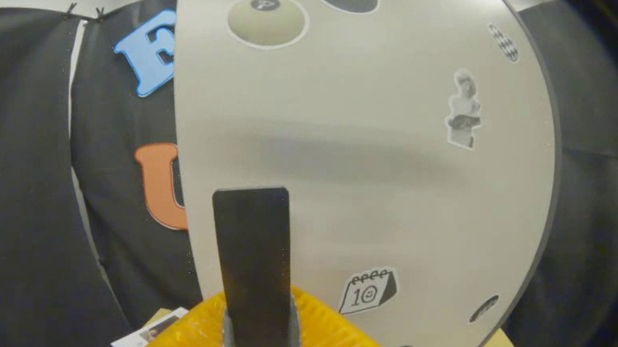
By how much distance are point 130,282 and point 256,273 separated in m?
1.054

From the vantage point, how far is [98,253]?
78.3 cm

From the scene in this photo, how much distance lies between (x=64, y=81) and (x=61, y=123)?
206 millimetres

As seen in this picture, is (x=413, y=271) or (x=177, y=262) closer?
(x=413, y=271)

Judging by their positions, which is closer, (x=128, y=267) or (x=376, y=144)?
(x=376, y=144)

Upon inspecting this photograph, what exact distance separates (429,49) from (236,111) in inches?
6.40

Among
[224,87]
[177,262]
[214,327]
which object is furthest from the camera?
[177,262]

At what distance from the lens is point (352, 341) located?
8.3 centimetres

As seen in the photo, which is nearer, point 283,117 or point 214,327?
point 214,327

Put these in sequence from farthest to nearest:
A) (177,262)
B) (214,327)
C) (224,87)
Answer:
1. (177,262)
2. (224,87)
3. (214,327)

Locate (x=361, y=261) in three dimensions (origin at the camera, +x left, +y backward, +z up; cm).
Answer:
(-4.1, -17.4, -7.2)

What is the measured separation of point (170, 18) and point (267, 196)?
92.2cm

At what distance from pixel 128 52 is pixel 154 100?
0.261 meters

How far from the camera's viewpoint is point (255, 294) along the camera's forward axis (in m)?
0.108

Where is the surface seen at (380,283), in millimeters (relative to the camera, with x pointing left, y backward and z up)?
(-61, -181, -97)

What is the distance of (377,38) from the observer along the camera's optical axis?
0.158m

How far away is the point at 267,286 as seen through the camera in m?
0.110

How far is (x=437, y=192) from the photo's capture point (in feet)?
0.589

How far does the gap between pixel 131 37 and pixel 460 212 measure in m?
1.049

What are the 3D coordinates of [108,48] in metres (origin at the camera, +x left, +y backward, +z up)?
(0.713, -0.629, 0.579)

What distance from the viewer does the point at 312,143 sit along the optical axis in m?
0.158

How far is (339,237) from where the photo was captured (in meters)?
0.168

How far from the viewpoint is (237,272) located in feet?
0.349
